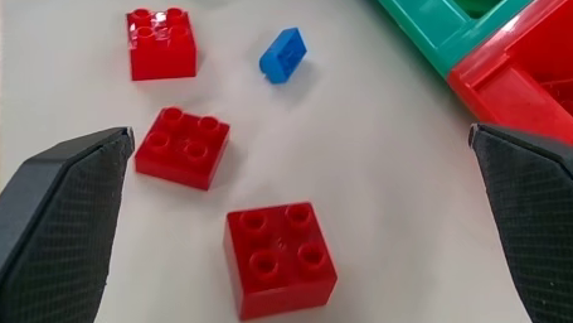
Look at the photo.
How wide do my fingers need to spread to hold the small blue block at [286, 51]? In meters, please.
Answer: 0.017 m
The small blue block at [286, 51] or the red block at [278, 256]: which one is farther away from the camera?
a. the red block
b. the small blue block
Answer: b
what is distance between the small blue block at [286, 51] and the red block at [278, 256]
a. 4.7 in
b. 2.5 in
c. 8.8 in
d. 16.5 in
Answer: a
